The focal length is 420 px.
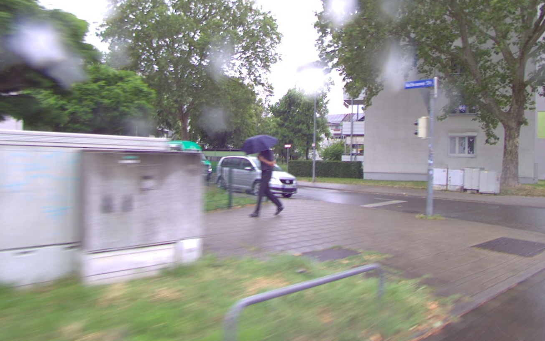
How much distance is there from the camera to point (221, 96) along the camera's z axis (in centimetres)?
3729

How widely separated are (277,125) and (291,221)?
2233 inches

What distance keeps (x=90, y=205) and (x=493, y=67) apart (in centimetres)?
2466

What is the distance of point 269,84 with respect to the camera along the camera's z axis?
147 ft

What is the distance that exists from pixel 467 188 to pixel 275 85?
28.1 m

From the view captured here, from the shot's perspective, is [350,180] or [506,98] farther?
[350,180]

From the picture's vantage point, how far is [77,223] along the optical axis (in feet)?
15.4

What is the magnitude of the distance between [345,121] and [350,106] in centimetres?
306

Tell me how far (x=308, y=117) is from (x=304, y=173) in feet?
97.5

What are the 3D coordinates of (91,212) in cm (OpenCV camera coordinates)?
(-196, 43, 442)

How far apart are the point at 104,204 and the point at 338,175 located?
27.7 meters

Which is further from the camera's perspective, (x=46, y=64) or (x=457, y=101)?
(x=457, y=101)

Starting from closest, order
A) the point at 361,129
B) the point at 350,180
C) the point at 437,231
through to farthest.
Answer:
the point at 437,231 → the point at 350,180 → the point at 361,129

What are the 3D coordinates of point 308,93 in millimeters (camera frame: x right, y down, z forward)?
(5176, -10794, 60194)

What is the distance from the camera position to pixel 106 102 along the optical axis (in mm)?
16320

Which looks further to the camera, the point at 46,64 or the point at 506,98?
the point at 506,98

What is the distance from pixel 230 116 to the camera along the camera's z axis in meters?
38.6

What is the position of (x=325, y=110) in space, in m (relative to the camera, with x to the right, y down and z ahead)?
(8.66, -9.61, 68.79)

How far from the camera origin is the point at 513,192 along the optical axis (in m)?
19.4

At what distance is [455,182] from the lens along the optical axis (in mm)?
20828

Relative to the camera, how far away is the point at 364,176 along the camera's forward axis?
101 feet

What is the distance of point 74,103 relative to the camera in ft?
52.1

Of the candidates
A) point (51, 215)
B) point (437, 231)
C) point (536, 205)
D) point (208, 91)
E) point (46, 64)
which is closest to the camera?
point (51, 215)
